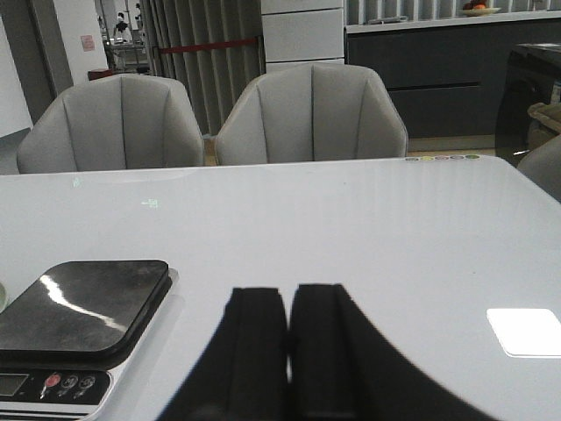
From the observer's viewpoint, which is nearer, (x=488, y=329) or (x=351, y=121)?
(x=488, y=329)

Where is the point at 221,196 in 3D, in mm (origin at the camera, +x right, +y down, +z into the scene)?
(-99, -8, 753)

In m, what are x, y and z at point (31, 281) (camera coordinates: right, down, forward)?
(-0.301, 0.100, 0.532)

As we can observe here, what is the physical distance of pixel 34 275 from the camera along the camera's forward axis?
1.790 ft

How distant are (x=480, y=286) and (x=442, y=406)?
1.389ft

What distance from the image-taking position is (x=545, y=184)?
707 millimetres

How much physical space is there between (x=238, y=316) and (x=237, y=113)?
104.6cm

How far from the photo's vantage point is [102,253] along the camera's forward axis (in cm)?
58.4

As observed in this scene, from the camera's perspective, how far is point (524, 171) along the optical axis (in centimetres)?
74.2

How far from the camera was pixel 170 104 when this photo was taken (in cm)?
115.2

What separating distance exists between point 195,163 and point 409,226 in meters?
0.654

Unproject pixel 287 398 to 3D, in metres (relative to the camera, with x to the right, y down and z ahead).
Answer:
(0.002, 0.039, 0.085)

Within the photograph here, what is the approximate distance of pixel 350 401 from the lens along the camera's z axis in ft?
0.272

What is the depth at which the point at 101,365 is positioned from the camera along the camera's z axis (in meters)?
0.349

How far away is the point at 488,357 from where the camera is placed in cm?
36.0

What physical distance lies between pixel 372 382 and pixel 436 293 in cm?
39.8

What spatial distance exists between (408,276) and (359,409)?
0.423 metres

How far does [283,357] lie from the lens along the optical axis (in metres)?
0.093

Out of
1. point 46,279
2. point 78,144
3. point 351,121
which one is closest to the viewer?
point 46,279

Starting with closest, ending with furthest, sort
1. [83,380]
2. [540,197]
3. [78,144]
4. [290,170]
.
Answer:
[83,380] < [540,197] < [290,170] < [78,144]

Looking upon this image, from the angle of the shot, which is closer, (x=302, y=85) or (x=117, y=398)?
(x=117, y=398)

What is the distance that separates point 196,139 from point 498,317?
84.9 cm

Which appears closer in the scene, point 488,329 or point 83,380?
point 83,380
